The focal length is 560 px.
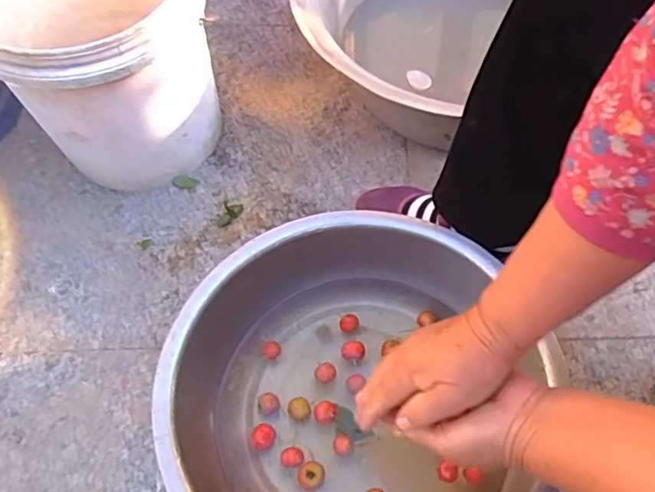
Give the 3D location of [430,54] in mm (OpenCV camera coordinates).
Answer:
(195, -357, 1048)

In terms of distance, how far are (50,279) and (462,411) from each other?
58.2 centimetres

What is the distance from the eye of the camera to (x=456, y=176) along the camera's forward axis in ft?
2.023

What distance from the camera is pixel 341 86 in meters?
0.934

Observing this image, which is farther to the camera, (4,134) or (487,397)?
(4,134)

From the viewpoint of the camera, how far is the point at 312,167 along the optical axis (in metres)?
0.843

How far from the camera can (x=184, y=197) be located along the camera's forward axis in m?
0.823

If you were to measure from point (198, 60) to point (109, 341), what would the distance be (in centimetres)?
36.3

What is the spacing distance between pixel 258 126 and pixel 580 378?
0.587m

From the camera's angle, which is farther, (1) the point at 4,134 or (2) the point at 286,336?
(1) the point at 4,134

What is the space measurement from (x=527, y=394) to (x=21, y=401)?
57.4 centimetres

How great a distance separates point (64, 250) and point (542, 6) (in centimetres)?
66.2

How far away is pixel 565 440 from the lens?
14.07 inches

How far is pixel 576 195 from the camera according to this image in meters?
0.349

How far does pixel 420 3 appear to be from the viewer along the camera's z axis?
1.004 metres

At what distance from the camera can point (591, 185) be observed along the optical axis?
0.339m

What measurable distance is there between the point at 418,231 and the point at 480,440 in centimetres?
27.8

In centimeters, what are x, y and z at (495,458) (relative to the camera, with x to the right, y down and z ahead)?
(12.5, 15.8, 40.9)

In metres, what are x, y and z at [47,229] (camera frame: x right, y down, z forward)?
(-0.381, -0.022, 0.807)

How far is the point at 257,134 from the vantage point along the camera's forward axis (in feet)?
2.905

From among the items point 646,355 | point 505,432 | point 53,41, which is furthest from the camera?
point 53,41

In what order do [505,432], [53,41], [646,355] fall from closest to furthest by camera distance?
1. [505,432]
2. [646,355]
3. [53,41]
